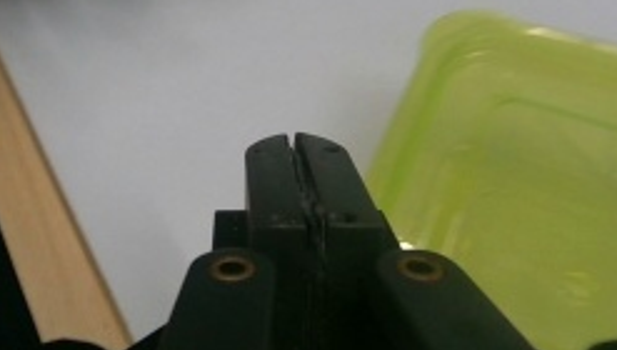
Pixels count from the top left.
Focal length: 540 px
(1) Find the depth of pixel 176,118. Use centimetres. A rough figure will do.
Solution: 23 centimetres
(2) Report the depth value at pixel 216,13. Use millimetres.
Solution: 259 millimetres
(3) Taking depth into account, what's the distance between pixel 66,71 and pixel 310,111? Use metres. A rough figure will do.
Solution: 0.12 metres
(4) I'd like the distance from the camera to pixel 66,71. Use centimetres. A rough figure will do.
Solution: 24 centimetres
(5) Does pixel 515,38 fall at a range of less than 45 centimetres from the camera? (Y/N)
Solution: Y
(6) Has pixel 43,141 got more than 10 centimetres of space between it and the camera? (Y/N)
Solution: Y
